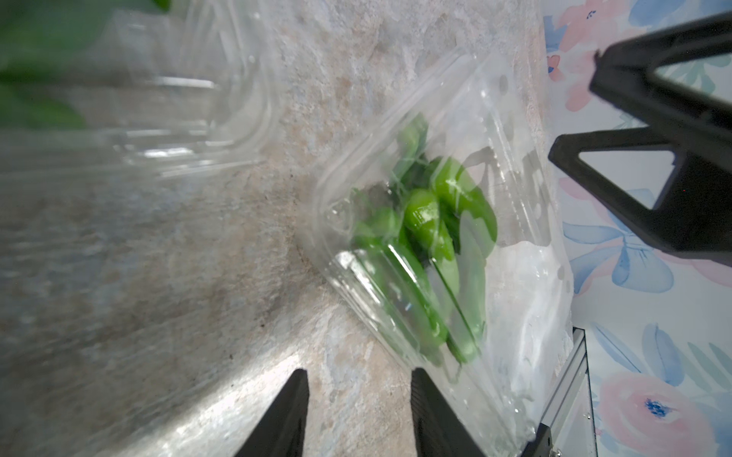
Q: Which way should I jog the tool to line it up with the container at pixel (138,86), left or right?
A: Left.
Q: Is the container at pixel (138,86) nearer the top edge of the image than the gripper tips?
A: Yep.
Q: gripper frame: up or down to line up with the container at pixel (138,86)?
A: Up.
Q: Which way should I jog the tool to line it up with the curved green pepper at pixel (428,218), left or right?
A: Right.
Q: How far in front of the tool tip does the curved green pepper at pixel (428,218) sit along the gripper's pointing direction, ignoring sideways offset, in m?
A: 0.059 meters.
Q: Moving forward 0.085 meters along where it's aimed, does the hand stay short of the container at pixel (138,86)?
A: Nope.
